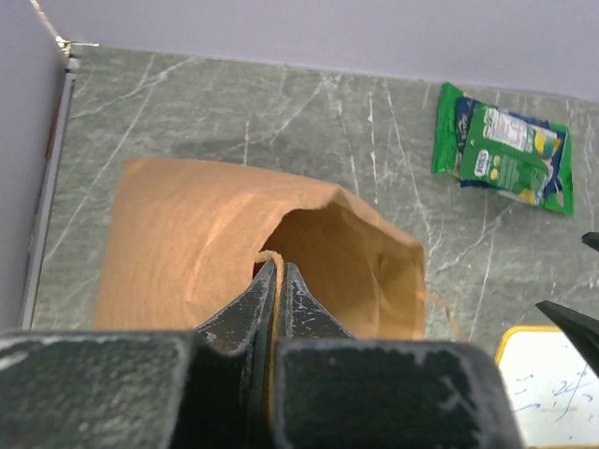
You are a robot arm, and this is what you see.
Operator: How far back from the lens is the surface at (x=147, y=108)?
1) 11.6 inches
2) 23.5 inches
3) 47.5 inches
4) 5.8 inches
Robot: 2)
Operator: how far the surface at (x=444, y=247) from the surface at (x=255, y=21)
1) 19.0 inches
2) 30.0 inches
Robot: 1)
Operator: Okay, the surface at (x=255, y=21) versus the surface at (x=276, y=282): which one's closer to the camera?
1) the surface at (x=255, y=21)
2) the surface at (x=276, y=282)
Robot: 2)
